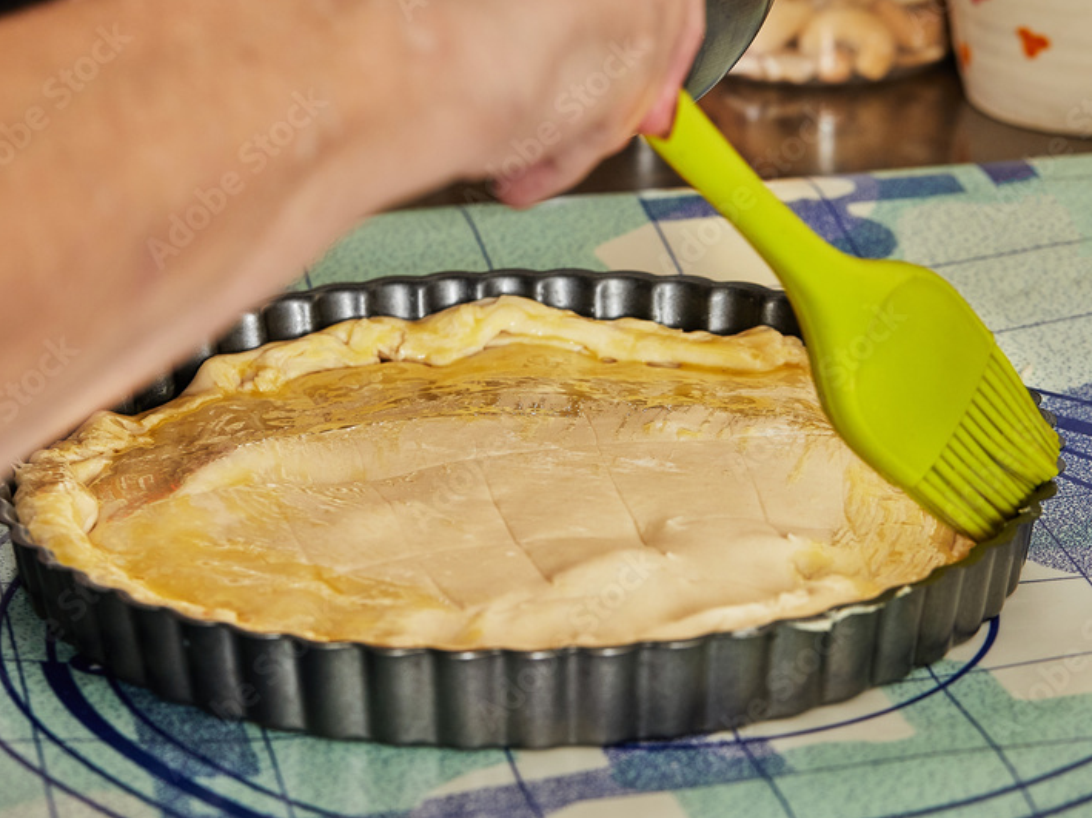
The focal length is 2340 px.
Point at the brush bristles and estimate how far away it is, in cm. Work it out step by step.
Position in the image: (992, 456)
Endpoints: (960, 530), (1021, 382)
Span in the image = √((1021 − 960)² + (530 − 382)²) = 160 px
Physical span ≈ 4.4 cm
Depth = focal length × physical span ÷ span in the image = 2340 × 4.4 ÷ 160 = 64.3 cm
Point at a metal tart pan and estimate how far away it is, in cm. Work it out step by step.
Position in the image: (516, 678)
Endpoints: (23, 578), (1009, 593)
Span in the image = √((1009 − 23)² + (593 − 578)²) = 986 px
Physical span ≈ 24.1 cm
Depth = focal length × physical span ÷ span in the image = 2340 × 24.1 ÷ 986 = 57.2 cm
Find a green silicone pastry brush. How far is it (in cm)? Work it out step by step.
Position in the image: (886, 352)
Endpoints: (676, 114), (1025, 499)
Span in the image = √((1025 − 676)² + (499 − 114)²) = 520 px
Physical span ≈ 14.0 cm
Depth = focal length × physical span ÷ span in the image = 2340 × 14.0 ÷ 520 = 63.0 cm
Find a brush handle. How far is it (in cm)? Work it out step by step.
Position in the image: (740, 194)
Endpoints: (675, 111), (815, 279)
Span in the image = √((815 − 675)² + (279 − 111)²) = 219 px
Physical span ≈ 5.6 cm
Depth = focal length × physical span ÷ span in the image = 2340 × 5.6 ÷ 219 = 59.8 cm
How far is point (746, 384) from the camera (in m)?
0.714
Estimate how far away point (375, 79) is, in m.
0.435
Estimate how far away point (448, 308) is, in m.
0.745
